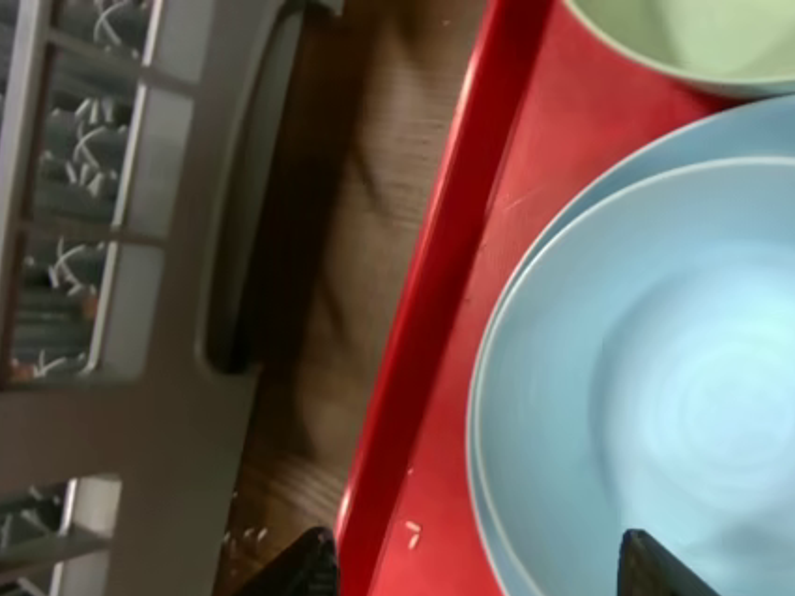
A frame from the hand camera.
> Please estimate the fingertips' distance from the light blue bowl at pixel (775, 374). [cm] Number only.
11.4
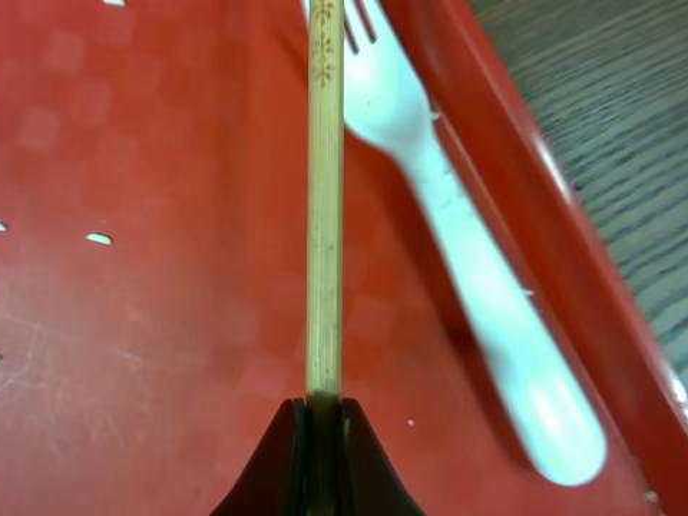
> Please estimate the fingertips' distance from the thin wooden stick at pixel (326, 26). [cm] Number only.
7.9
